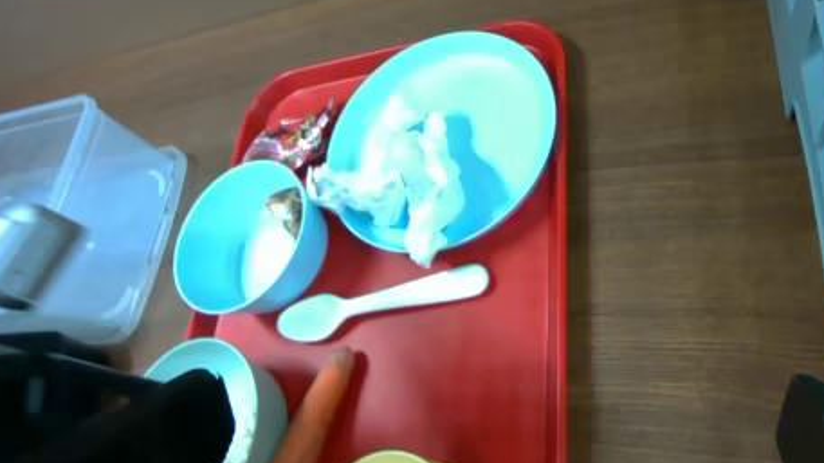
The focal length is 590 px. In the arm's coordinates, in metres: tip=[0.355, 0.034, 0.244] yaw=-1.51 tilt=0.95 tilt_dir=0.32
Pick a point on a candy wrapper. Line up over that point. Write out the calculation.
Candy wrapper: pixel (294, 136)
Going straight down, the gripper lands at: (659, 461)
Error right in the picture ≈ -0.273 m
Error up in the picture ≈ 0.253 m
Picture right, in the arm's axes = (cos(yaw), sin(yaw)) = (cos(-1.51), sin(-1.51)) = (0.061, -0.998)
Picture up, in the arm's axes = (-sin(yaw), cos(yaw)) = (0.998, 0.061)
Move = error right × picture right + error up × picture up = -0.273 × (0.061, -0.998) + 0.253 × (0.998, 0.061) = (0.236, 0.288) m
New position = tip + move = (0.355, 0.034) + (0.236, 0.288) = (0.591, 0.322) m
Length of the move = √(0.236² + 0.288²) = 0.372 m
Already lined up (within 0.02 m)? 0.372 ≥ 0.02, so no
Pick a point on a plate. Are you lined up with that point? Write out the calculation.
Plate: pixel (505, 99)
Going straight down, the gripper lands at: (659, 461)
Error right in the picture ≈ -0.082 m
Error up in the picture ≈ 0.244 m
Picture right, in the arm's axes = (cos(yaw), sin(yaw)) = (cos(-1.51), sin(-1.51)) = (0.061, -0.998)
Picture up, in the arm's axes = (-sin(yaw), cos(yaw)) = (0.998, 0.061)
Move = error right × picture right + error up × picture up = -0.082 × (0.061, -0.998) + 0.244 × (0.998, 0.061) = (0.239, 0.097) m
New position = tip + move = (0.355, 0.034) + (0.239, 0.097) = (0.594, 0.131) m
Length of the move = √(0.239² + 0.097²) = 0.258 m
Lined up (within 0.02 m)? 0.258 ≥ 0.02, so no
